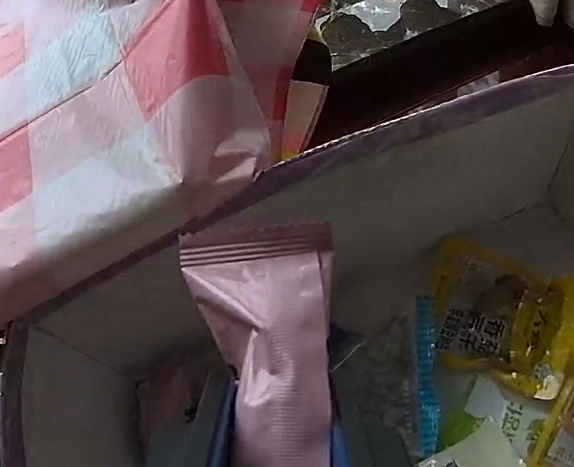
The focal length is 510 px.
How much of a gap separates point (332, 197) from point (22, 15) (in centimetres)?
23.9

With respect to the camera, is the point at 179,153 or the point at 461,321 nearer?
the point at 179,153

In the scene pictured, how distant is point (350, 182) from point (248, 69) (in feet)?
0.783

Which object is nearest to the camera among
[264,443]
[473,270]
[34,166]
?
[264,443]

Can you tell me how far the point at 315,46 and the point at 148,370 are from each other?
35.1 centimetres

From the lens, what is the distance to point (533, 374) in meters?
0.231

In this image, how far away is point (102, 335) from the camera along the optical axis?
23.2 cm

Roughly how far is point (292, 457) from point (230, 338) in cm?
3.2

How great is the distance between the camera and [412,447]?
8.39 inches

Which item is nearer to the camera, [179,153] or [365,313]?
[179,153]

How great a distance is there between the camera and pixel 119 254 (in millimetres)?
179

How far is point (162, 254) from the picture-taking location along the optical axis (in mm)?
202

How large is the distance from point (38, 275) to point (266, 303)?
0.105 meters

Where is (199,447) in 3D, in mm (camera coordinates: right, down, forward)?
(-16, 40, 88)

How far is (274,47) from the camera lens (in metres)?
0.415

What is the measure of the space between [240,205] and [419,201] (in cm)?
9.4

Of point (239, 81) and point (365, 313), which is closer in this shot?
point (239, 81)

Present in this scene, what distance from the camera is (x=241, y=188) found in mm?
185

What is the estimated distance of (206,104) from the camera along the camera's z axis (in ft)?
0.600

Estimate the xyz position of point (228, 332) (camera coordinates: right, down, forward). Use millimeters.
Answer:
(-14, 23, 115)

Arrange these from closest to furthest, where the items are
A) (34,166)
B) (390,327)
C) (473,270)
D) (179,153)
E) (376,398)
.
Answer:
(179,153)
(34,166)
(376,398)
(390,327)
(473,270)

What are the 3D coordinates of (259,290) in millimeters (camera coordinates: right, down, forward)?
(-6, 13, 116)

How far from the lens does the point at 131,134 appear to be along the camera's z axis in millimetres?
190
